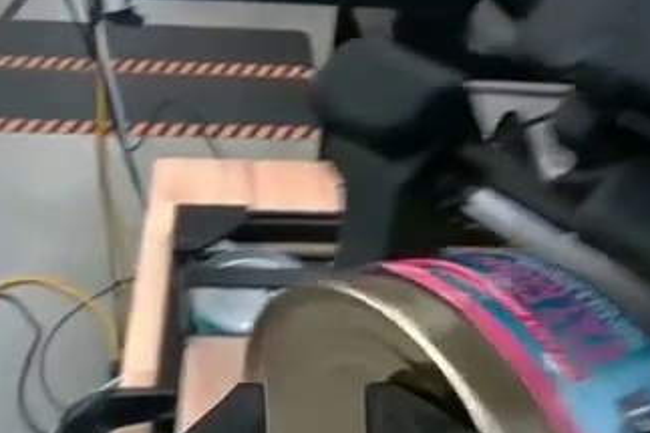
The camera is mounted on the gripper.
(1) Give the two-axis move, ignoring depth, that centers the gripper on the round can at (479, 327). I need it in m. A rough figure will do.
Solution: right by 0.02 m, then up by 0.02 m
